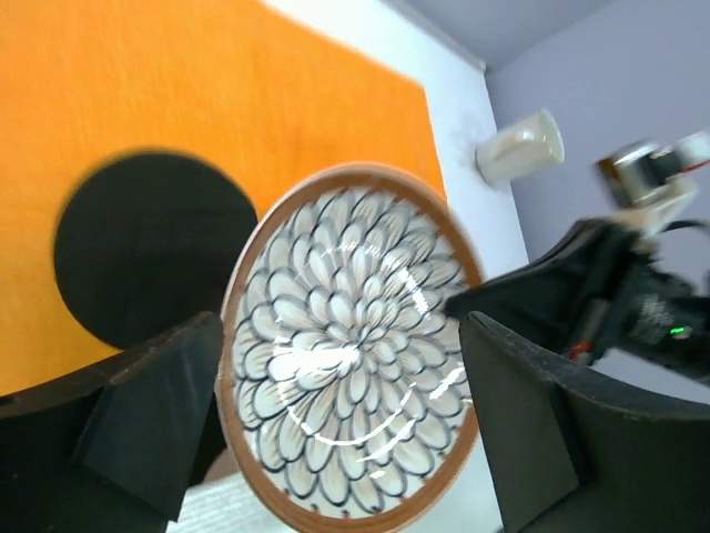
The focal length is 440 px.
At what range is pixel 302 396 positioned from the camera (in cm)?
23.1

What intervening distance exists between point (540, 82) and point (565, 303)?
66.9 cm

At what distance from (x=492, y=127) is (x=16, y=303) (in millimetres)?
761

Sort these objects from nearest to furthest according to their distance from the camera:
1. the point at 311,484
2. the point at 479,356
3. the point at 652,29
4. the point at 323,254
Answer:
the point at 479,356 → the point at 311,484 → the point at 323,254 → the point at 652,29

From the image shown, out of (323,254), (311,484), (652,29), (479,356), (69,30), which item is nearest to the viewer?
(479,356)

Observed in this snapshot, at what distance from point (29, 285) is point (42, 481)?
0.210 meters

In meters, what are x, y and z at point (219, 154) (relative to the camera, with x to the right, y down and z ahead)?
(-0.108, -0.092, 0.336)

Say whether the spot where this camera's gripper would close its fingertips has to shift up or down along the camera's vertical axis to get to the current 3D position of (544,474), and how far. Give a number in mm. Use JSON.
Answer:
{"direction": "down", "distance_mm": 24}

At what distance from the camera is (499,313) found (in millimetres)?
295

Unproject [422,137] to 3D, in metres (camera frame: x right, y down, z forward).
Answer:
(0.086, -0.183, 0.584)

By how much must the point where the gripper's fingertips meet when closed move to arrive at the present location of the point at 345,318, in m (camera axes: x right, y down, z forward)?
(-0.002, 0.011, 0.109)

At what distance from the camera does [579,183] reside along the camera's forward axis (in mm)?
750

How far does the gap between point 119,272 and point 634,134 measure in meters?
0.767

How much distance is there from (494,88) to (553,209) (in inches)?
11.06

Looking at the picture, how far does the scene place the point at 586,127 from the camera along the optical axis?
2.444 feet

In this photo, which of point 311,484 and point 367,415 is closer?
point 311,484

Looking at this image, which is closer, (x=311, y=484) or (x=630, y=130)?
(x=311, y=484)

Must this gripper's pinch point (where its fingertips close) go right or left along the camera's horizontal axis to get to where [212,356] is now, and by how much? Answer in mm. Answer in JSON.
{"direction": "left", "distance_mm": 42}

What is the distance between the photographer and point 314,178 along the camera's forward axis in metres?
0.216

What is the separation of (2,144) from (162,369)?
0.716 ft

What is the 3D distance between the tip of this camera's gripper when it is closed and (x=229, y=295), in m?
0.059

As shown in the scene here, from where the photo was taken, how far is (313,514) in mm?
206

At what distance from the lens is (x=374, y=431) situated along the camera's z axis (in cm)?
26.1

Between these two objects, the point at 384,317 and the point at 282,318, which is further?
the point at 384,317

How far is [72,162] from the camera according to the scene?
0.853 ft

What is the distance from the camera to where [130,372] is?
0.094m

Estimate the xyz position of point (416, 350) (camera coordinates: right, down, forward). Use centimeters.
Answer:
(3.9, 5.2, 29.3)
